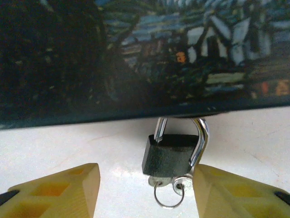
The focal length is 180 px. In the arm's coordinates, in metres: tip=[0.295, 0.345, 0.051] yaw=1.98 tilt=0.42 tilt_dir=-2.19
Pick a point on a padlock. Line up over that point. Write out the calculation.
Padlock: at (168, 155)
Going straight down, the gripper lands at: (150, 164)
Error right in the picture ≈ 0.010 m
Error up in the picture ≈ 0.006 m
Picture right, in the arm's axes = (cos(yaw), sin(yaw)) = (cos(1.98), sin(1.98)) = (-0.398, 0.917)
Picture up, in the arm's axes = (-sin(yaw), cos(yaw)) = (-0.917, -0.398)
Move = error right * picture right + error up * picture up = 0.010 * (-0.398, 0.917) + 0.006 * (-0.917, -0.398) = (-0.009, 0.007) m
Target = tip + move = (0.295, 0.345) + (-0.009, 0.007) = (0.286, 0.352) m
Length of the move = sqrt((-0.009)^2 + 0.007^2) = 0.011 m
Lined up already (within 0.02 m)? 0.011 < 0.02, so yes
